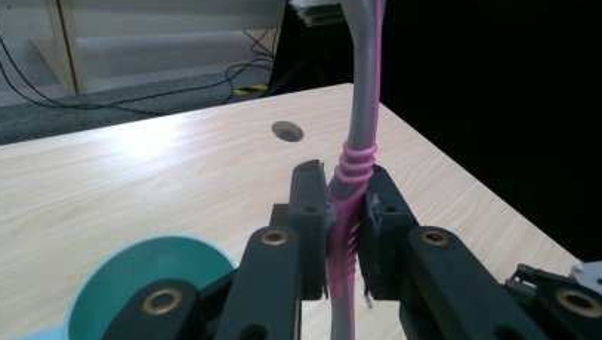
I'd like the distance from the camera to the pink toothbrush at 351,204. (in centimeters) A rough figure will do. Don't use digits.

Nine centimetres

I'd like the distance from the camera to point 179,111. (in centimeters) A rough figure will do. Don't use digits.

One hundred forty-seven centimetres

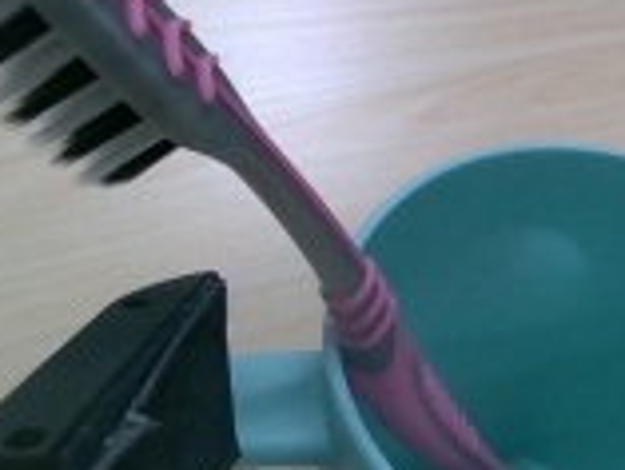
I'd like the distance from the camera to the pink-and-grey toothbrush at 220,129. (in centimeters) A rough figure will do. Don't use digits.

Nine centimetres

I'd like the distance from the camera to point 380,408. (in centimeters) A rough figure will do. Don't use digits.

Twelve centimetres

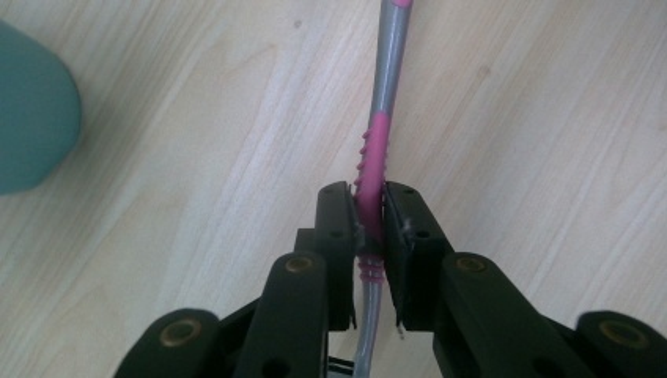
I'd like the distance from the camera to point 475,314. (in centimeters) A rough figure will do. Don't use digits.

Six centimetres

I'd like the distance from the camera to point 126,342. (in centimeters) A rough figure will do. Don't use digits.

Fifteen centimetres

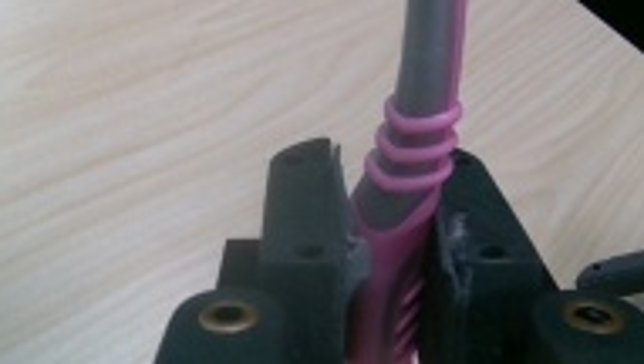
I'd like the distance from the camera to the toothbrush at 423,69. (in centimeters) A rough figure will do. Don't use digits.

Eight centimetres

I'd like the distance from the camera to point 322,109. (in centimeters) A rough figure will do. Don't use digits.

Thirty-seven centimetres

